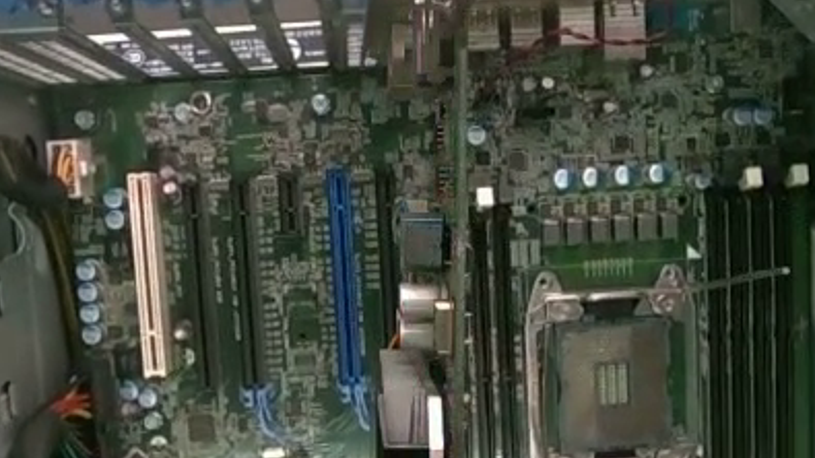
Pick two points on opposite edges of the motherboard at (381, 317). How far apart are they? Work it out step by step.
Actual size: about 31.9 cm
Edge pixels: (82, 322), (810, 310)
Size in the image = sqrt((810 - 82)^2 + (322 - 310)^2) = 728 px
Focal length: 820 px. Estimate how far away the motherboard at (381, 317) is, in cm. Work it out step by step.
Depth = focal length * actual size / size in the image = 820 * 31.9 / 728 = 35.9 cm
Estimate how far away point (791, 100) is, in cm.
35.2
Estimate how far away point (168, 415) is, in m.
0.354
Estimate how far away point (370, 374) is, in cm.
35.4
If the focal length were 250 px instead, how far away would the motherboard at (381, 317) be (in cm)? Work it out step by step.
Depth = focal length * actual size / size in the image = 250 * 31.9 / 728 = 11.0 cm
